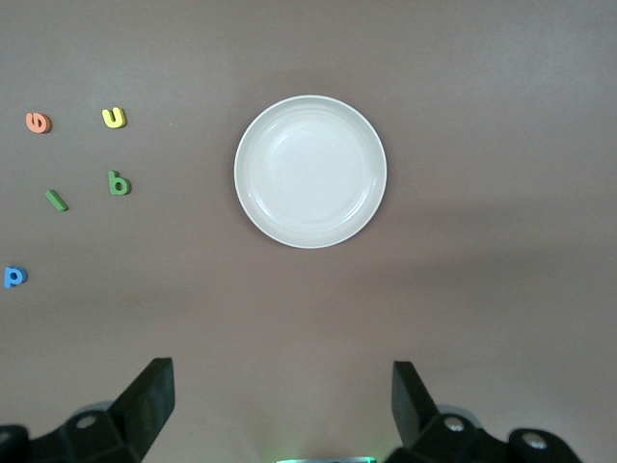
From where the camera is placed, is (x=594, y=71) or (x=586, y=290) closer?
(x=594, y=71)

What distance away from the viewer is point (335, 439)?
622 mm

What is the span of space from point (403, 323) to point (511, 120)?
0.323m

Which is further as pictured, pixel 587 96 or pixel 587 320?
pixel 587 320

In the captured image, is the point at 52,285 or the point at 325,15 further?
the point at 52,285

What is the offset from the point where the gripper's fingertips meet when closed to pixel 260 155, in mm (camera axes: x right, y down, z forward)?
(-56, -162, 333)

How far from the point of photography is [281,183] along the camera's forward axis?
0.509 m

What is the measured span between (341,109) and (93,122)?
13.00 inches

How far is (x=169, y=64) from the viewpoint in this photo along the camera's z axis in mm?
475

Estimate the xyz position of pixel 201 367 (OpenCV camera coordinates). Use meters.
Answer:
(-0.174, 0.212, 0.587)

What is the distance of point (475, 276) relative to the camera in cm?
54.7

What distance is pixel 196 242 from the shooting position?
53.6 centimetres

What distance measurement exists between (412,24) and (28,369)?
0.760 meters

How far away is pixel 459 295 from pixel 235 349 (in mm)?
350

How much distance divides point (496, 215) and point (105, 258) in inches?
22.31

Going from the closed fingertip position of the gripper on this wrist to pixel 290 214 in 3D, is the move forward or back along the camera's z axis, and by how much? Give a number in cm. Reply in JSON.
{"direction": "forward", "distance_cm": 35.6}

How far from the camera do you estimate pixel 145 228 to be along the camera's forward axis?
1.739 feet

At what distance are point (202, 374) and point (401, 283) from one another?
343mm

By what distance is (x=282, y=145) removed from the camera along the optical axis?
0.495 metres

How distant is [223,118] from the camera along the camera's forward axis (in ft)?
1.615

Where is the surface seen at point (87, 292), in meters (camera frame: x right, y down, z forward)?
(-0.336, 0.090, 0.555)

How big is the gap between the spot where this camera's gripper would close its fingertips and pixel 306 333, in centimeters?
41.8

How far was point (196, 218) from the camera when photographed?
527 mm

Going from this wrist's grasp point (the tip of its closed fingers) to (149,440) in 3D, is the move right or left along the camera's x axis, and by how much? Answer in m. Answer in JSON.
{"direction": "left", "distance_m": 0.044}

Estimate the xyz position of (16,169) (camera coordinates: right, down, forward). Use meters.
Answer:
(-0.404, -0.088, 0.508)
